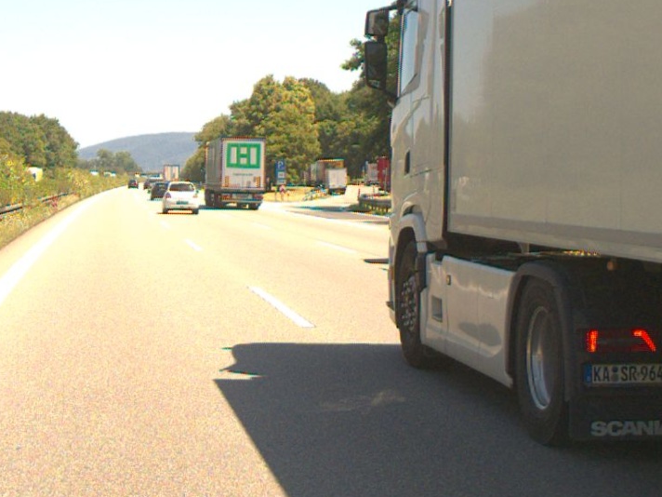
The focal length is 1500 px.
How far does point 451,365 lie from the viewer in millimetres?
11714

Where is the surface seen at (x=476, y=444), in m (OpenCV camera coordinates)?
(0.85, 1.10, 9.14)

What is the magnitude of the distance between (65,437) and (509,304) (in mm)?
3044

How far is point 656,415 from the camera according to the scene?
765 cm

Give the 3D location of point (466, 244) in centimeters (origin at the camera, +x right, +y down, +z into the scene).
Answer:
(99, -3, 1134)

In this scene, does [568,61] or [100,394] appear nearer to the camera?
[568,61]

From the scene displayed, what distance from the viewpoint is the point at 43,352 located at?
43.6 feet

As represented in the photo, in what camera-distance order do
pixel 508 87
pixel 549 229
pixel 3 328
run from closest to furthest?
1. pixel 549 229
2. pixel 508 87
3. pixel 3 328

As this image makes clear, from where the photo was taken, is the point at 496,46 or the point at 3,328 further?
the point at 3,328

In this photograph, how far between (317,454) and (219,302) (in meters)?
10.8

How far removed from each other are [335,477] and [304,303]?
36.6ft

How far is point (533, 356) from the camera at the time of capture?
9.56 metres

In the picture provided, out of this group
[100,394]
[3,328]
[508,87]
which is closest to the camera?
[508,87]

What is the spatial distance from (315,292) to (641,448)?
13.3m

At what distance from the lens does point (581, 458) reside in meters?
8.81

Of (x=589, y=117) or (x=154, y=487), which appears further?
(x=589, y=117)

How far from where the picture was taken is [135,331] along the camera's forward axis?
50.1 feet

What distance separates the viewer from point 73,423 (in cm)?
943

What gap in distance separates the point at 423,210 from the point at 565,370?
14.3 feet

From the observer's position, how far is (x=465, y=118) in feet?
37.1

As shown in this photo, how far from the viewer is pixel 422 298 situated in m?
13.0

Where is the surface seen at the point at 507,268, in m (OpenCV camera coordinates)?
(1.14, 0.12, 10.09)

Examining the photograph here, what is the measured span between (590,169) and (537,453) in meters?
1.67
